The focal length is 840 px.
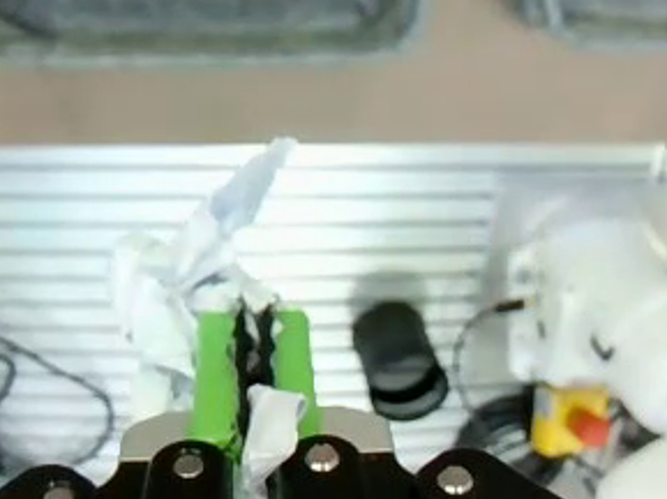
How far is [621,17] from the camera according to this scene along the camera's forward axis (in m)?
0.58

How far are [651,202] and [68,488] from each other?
2.737ft

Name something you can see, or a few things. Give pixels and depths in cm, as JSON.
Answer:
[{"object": "paper wad", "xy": [195, 259], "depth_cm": 14.8}]

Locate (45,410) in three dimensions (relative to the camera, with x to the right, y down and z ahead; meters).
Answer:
(-0.305, 0.177, 0.865)

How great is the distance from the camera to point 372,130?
2.028 ft

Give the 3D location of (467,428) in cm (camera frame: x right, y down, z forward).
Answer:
(15.9, 21.1, 97.8)

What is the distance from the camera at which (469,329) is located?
2.965 feet

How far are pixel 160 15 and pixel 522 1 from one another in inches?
9.58

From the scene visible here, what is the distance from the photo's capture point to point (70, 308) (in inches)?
31.74

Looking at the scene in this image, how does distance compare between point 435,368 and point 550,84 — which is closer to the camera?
point 550,84

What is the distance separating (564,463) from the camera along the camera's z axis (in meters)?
1.01

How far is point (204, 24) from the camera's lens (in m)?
0.55

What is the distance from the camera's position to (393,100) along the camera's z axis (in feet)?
2.00

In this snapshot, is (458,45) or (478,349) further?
(478,349)

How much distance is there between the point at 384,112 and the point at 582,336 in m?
0.31

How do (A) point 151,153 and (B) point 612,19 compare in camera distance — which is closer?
(B) point 612,19

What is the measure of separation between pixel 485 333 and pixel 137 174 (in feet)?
1.33

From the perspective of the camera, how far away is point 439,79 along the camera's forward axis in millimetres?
606
